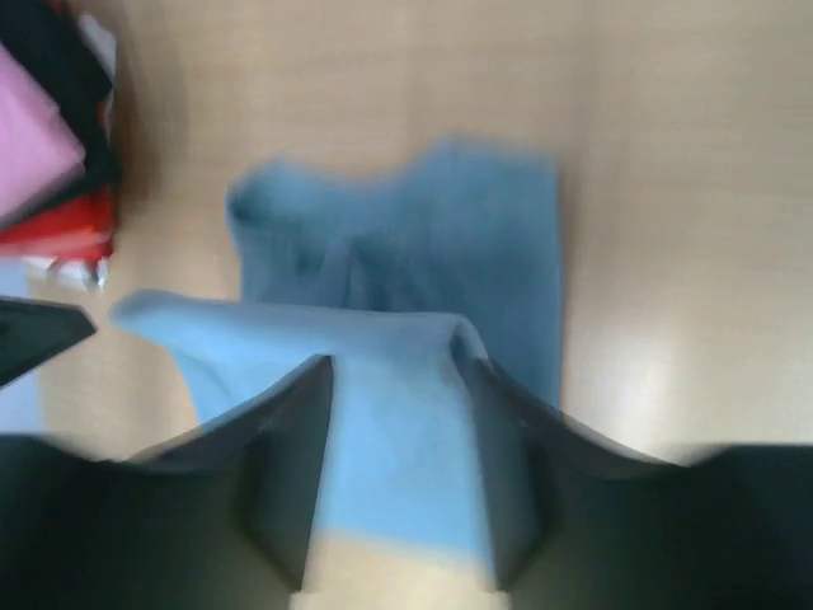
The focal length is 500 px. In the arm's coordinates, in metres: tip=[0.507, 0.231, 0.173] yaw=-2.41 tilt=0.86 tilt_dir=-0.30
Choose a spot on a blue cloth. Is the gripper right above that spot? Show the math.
Blue cloth: at (475, 235)
Going straight down, the gripper lands at: (539, 299)
Error right in the picture ≈ -0.039 m
Error up in the picture ≈ 0.034 m
Picture right, in the arm's axes = (cos(yaw), sin(yaw)) = (cos(-2.41), sin(-2.41)) = (-0.744, -0.668)
Picture up, in the arm's axes = (-sin(yaw), cos(yaw)) = (0.668, -0.744)
Move = error right × picture right + error up × picture up = -0.039 × (-0.744, -0.668) + 0.034 × (0.668, -0.744) = (0.052, 0.001) m
New position = tip + move = (0.507, 0.231) + (0.052, 0.001) = (0.559, 0.232) m
Distance to move = √(0.052² + 0.001²) = 0.052 m
Lined up (within 0.02 m)? 0.052 ≥ 0.02, so no
